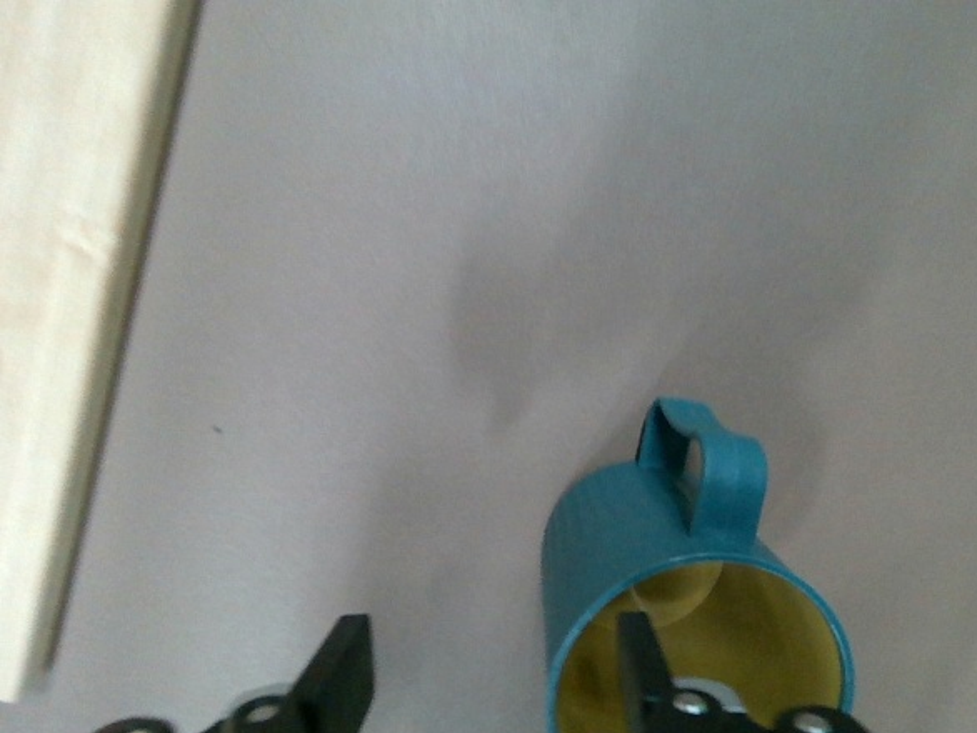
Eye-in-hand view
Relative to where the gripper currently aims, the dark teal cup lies 4 cm right and 2 cm up.
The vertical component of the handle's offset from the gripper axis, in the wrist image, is 4 cm up.
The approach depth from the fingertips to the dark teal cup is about 1 cm.
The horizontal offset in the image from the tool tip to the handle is 6 cm right.
